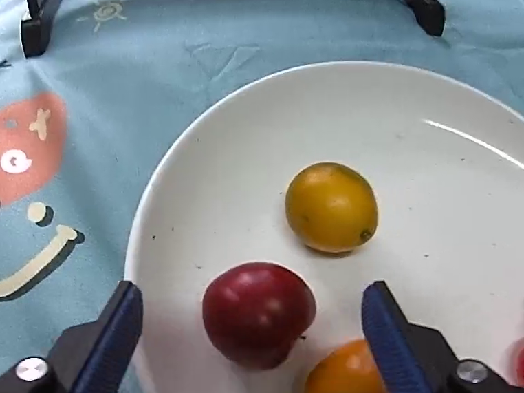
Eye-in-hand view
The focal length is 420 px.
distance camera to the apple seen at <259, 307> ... 5 inches.
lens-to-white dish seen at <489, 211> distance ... 8 inches.
